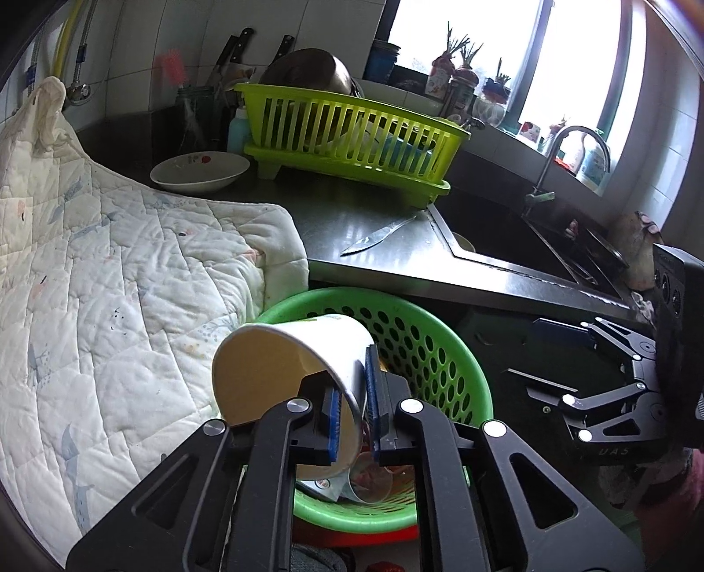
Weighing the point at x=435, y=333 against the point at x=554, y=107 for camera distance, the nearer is the point at x=435, y=333.
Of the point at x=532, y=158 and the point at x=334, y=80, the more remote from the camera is the point at x=532, y=158.
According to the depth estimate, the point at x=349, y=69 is 55 centimeters from the camera.
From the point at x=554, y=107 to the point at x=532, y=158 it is 28 centimeters.
